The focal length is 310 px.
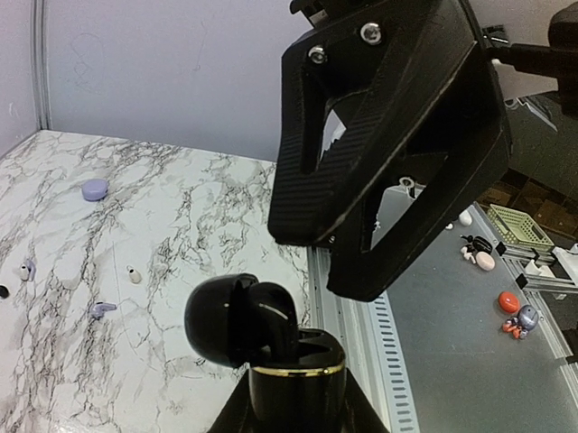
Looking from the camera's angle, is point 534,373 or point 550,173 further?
point 550,173

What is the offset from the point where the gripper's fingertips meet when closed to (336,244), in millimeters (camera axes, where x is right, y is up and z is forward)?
(12, 46, 1)

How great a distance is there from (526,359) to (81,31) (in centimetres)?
115.4

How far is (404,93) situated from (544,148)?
144.21 inches

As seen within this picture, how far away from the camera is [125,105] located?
633 mm

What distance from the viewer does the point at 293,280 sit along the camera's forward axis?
42.4cm

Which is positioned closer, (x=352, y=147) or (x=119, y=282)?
(x=352, y=147)

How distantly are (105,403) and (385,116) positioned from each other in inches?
13.23

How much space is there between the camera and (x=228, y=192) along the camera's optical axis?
554mm

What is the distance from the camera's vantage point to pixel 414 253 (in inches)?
3.20

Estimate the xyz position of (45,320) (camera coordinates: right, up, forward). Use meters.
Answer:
(-0.298, -0.117, 0.268)

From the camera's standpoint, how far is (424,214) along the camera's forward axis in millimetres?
85

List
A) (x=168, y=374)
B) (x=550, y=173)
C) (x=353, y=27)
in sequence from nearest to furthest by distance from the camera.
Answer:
(x=353, y=27), (x=168, y=374), (x=550, y=173)

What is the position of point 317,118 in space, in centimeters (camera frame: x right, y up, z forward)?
(0.7, 3.3, 9.2)

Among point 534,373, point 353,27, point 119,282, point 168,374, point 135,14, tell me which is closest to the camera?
point 353,27

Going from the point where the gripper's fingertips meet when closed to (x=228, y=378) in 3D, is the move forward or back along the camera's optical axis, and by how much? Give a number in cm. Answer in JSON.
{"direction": "forward", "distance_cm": 19.9}

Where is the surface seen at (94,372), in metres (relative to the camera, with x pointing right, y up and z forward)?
(-0.212, -0.158, 0.248)

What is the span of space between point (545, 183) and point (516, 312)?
3415 millimetres

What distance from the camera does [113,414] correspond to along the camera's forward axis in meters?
0.22

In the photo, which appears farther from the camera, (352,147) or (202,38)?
(202,38)

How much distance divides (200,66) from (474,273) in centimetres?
73.3

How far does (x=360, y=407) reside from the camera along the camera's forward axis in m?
0.07

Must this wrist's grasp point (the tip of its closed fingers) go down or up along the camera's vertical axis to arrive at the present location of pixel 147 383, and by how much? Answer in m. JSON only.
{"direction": "down", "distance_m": 0.113}

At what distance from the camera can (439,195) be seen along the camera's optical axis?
0.282 ft

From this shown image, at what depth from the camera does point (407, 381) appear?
33.6cm

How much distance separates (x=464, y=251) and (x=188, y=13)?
0.78 meters

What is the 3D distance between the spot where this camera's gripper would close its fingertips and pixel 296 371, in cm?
4.3
